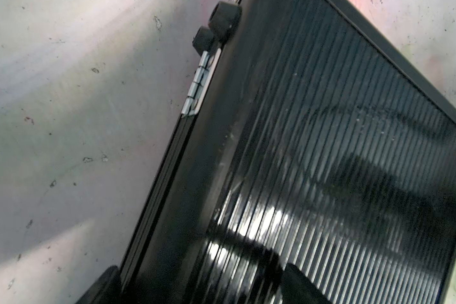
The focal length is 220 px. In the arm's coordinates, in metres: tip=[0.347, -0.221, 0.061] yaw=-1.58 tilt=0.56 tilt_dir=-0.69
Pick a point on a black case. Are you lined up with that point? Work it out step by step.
Black case: at (253, 223)
Going straight down, the gripper lands at: (204, 259)
Offset right in the picture ~ 0.015 m
Offset up in the picture ~ 0.019 m
Picture right, in the arm's axes = (cos(yaw), sin(yaw)) = (cos(-1.58), sin(-1.58)) = (-0.009, -1.000)
Picture up, in the arm's axes = (-sin(yaw), cos(yaw)) = (1.000, -0.009)
Move = offset right * picture right + offset up * picture up = 0.015 * (-0.009, -1.000) + 0.019 * (1.000, -0.009) = (0.019, -0.015) m
Goal = tip + move = (0.347, -0.221) + (0.019, -0.015) = (0.366, -0.236) m
Length of the move = sqrt(0.019**2 + (-0.015)**2) = 0.024 m
Lined up (within 0.02 m)? 0.024 >= 0.02, so no
